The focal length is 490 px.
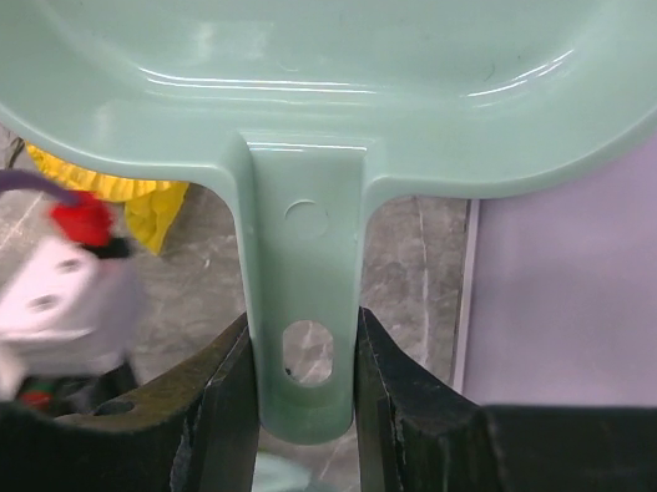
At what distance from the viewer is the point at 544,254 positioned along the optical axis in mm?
453

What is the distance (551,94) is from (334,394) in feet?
0.285

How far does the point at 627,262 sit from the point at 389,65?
0.334 metres

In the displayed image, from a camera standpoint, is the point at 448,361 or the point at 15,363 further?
the point at 448,361

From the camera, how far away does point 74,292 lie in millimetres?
181

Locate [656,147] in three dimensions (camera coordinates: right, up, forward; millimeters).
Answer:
(239, 72, 356)

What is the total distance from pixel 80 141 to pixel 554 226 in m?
0.433

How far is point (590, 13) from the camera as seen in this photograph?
103 mm

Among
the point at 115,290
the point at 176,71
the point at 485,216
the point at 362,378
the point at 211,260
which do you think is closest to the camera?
the point at 362,378

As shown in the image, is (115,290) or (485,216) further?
(485,216)

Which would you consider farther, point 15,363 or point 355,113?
point 15,363

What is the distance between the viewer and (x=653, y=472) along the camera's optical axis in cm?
3.1

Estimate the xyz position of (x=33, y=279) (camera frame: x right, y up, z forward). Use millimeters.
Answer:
(-114, -13, 188)

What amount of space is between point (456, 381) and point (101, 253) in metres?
0.403

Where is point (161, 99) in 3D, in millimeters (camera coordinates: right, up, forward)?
(-38, 33, 111)

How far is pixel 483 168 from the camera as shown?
0.095 meters

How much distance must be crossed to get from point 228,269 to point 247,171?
1.229 ft

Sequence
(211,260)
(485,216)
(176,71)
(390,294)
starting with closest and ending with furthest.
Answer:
(176,71) → (211,260) → (390,294) → (485,216)

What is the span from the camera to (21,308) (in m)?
0.179

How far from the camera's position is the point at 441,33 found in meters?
0.105

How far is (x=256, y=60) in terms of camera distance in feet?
0.358

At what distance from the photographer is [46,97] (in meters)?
0.097
